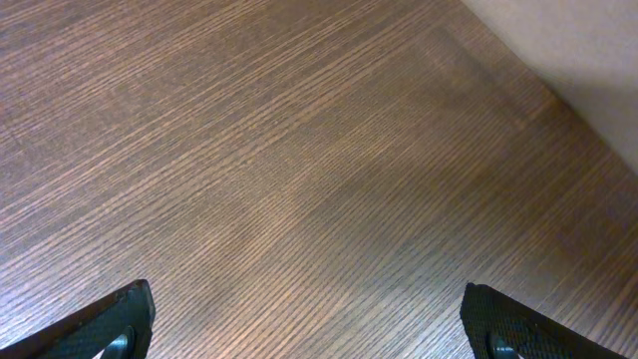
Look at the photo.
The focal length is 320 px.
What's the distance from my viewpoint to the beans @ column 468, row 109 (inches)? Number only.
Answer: Not in this picture.
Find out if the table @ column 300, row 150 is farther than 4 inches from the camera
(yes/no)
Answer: Yes.
